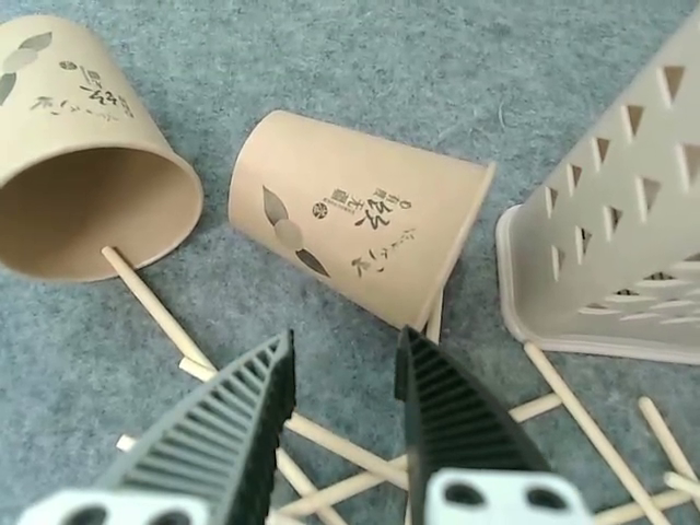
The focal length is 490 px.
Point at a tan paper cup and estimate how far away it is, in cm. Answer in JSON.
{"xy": [93, 177], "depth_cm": 22.0}
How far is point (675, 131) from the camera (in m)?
0.129
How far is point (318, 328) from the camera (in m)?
0.206
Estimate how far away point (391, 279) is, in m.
0.163
